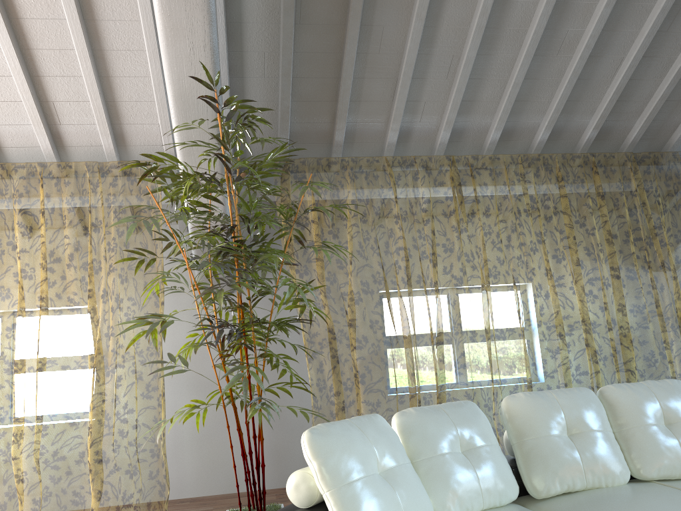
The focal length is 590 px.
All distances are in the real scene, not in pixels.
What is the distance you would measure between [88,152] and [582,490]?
3921 mm

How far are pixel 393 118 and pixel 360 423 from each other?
2.86 meters

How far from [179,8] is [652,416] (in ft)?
9.81

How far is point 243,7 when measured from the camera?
3.68m

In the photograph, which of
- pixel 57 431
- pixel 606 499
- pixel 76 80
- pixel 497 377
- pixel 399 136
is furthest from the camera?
pixel 57 431

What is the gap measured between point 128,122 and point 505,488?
3.46m

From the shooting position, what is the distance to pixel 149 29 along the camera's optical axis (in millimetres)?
3641

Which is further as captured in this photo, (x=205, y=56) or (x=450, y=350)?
(x=450, y=350)

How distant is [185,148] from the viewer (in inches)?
149

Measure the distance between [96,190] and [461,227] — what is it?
22.5 feet

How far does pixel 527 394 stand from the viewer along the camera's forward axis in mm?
2611

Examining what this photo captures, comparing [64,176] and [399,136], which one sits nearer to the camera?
[399,136]

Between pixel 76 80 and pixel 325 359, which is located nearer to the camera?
pixel 76 80

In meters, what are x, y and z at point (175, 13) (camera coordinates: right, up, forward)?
(-0.85, 1.25, 3.04)

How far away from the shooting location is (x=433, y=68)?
4235 millimetres

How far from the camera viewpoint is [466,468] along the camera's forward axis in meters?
2.30

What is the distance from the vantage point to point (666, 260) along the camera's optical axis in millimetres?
9557

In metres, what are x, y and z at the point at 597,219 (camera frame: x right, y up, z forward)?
(4.38, 0.61, 10.05)

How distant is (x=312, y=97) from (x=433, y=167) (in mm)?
6433

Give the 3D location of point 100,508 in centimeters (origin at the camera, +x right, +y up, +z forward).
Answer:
(-409, -430, 1006)

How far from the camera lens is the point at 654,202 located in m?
10.0

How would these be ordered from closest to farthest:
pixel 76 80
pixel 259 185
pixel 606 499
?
pixel 606 499 → pixel 259 185 → pixel 76 80

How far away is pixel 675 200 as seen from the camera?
384 inches
